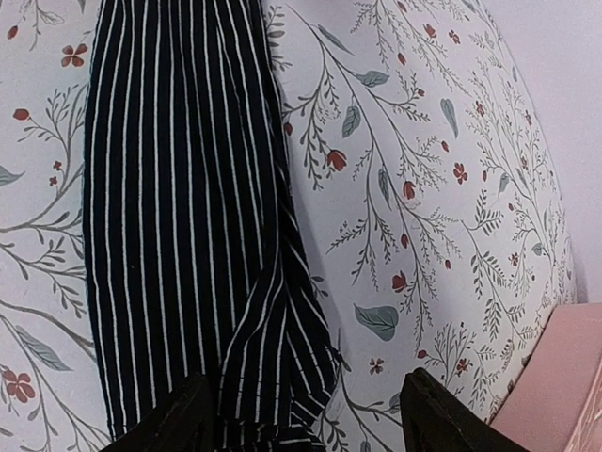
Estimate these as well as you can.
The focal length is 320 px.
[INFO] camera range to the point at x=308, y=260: 15cm
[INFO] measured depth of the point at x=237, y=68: 14cm
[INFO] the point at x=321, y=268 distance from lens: 15cm
